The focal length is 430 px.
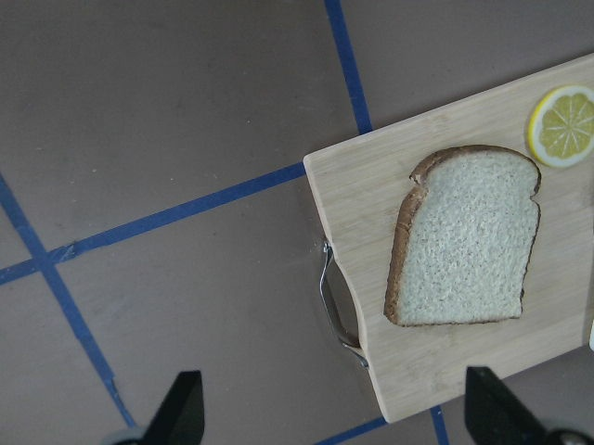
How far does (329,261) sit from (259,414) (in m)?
0.146

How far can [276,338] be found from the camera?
0.337 meters

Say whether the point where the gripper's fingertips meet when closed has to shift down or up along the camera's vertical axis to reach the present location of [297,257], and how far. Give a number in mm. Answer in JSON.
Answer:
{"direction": "up", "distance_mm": 32}

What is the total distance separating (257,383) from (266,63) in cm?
24.2

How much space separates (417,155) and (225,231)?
0.469 feet

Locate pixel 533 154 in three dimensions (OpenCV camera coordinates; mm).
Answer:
(169, -49, 311)

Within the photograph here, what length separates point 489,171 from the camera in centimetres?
29.6

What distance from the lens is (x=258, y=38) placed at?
27.2 centimetres

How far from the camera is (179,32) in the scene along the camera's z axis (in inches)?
10.40

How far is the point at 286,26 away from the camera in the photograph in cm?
27.3

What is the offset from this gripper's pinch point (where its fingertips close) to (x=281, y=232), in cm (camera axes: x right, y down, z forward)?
(-2.4, -5.1, 15.2)

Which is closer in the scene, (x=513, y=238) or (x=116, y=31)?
(x=116, y=31)

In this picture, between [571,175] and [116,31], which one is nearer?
[116,31]

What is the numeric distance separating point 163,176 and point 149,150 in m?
0.019

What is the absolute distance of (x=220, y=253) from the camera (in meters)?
0.309

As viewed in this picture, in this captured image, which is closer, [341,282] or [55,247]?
[55,247]

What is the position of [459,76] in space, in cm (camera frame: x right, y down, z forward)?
(11.2, -10.2, 30.0)

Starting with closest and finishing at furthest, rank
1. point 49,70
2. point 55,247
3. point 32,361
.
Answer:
point 49,70, point 55,247, point 32,361

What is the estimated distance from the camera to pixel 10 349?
0.304 m

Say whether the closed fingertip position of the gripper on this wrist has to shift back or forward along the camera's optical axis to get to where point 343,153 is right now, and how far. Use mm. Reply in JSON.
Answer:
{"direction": "forward", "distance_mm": 127}

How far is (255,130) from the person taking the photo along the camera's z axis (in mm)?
288

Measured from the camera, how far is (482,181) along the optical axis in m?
0.297

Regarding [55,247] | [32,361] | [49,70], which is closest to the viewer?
[49,70]

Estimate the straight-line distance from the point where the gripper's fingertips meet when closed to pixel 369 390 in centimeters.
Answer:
22.9

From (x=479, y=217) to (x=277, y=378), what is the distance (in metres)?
0.199

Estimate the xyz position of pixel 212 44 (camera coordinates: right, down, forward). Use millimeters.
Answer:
(-54, -111, 269)
